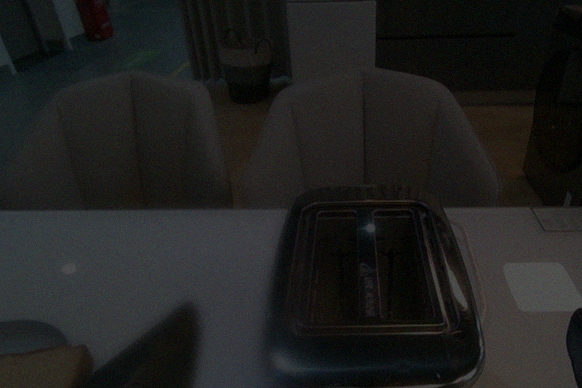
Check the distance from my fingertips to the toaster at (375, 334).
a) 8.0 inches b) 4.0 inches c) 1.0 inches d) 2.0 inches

a

